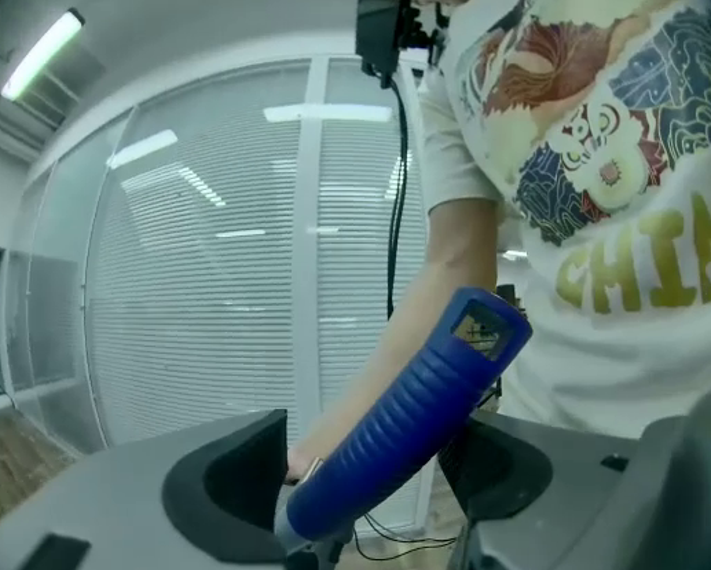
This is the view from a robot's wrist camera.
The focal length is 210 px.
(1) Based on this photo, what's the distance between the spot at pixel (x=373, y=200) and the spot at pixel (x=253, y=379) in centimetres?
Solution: 78.0 cm
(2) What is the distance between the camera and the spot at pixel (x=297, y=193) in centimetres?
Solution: 73.4 cm
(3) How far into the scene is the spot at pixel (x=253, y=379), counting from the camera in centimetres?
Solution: 64.6 cm
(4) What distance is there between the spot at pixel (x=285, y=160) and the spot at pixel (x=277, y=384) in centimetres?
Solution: 84.4 cm
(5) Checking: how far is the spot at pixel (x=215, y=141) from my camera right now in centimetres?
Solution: 74.3 cm
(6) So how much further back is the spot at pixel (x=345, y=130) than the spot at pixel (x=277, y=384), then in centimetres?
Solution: 13.0 cm
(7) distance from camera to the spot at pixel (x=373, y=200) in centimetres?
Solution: 75.2 cm
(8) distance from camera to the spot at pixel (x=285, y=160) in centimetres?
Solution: 74.7 cm
